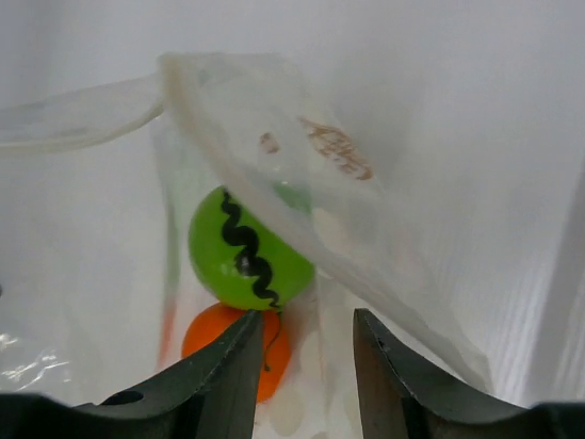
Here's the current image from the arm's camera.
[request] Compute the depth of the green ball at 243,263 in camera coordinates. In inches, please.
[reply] Close to 9.2 inches.
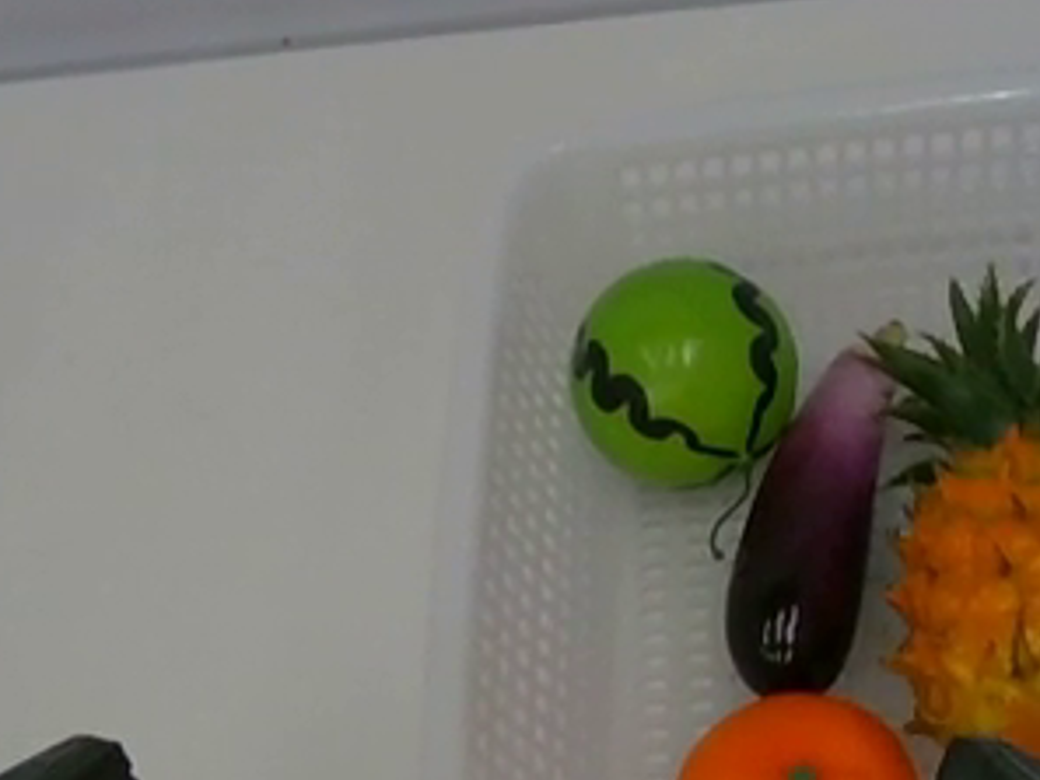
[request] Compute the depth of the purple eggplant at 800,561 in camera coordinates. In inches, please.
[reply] Close to 18.0 inches.
